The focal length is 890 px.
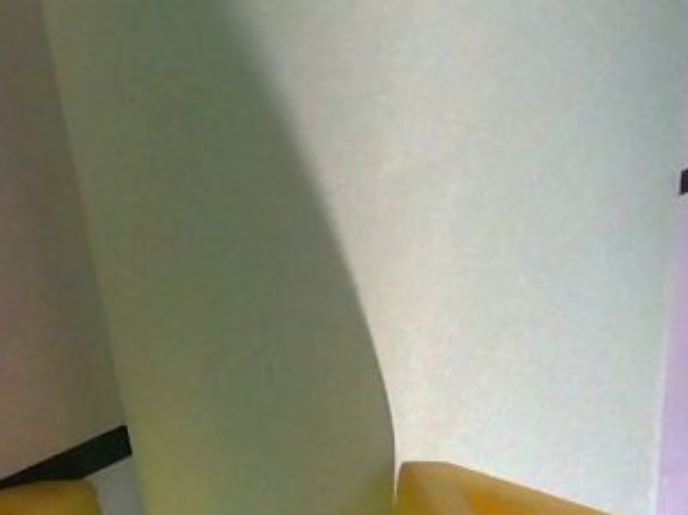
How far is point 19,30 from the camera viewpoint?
6.9 cm

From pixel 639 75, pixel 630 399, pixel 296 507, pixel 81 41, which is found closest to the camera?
pixel 81 41

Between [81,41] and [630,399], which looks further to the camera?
[630,399]

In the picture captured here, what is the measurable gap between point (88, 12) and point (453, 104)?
0.046 metres

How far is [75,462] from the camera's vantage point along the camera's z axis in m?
0.087

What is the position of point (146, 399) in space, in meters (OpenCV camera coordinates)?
(-0.020, 0.014, 0.089)

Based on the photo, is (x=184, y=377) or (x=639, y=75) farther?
(x=639, y=75)

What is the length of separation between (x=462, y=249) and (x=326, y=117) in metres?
0.029

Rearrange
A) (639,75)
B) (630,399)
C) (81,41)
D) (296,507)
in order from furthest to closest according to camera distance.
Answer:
(630,399) → (639,75) → (296,507) → (81,41)

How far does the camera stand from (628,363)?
14.5 cm

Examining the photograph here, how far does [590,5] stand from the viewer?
0.111 m

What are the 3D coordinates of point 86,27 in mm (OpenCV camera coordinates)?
(-22, -20, 72)

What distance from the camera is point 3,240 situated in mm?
75

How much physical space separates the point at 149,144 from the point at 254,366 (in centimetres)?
2.7

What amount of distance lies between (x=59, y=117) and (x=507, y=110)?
56 millimetres

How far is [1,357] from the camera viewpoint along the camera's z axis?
7.8 centimetres

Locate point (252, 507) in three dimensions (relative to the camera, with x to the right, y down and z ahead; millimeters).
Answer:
(-10, 27, 97)

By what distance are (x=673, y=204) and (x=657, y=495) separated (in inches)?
2.23

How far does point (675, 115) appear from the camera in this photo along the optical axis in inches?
5.13

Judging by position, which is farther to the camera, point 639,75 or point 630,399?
point 630,399

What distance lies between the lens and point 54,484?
86 mm

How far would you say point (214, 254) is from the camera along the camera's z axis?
0.089 meters
